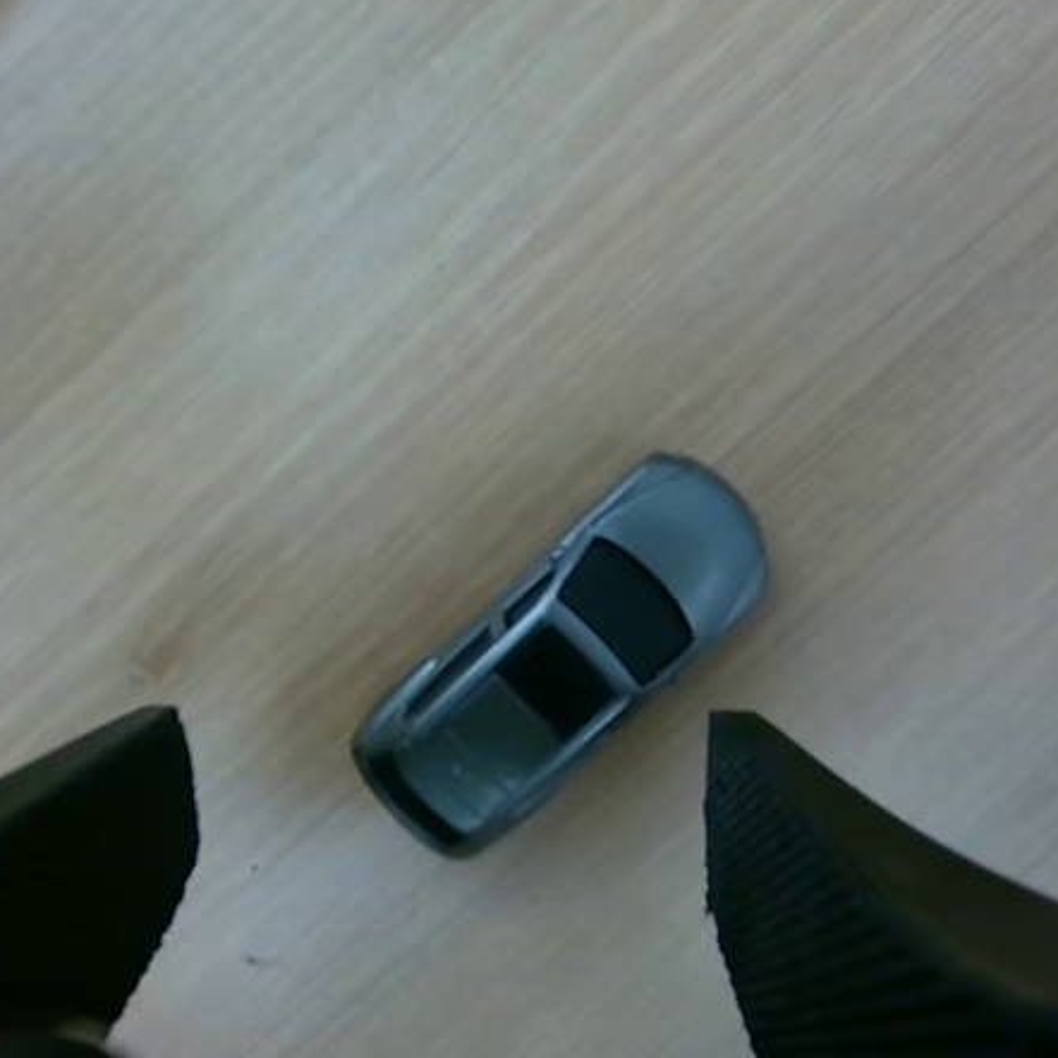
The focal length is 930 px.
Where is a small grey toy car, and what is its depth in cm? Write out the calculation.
Location: (566, 647)
Endpoints: (393, 812), (739, 498)
Size in pixels = √((739 − 393)² + (812 − 498)²) = 467 px
Real size ≈ 6.5 cm
Depth = focal length × real size / size in pixels = 930 × 6.5 / 467 = 12.9 cm
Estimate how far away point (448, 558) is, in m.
0.145
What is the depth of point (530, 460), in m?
0.145
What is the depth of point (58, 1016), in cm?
8.6
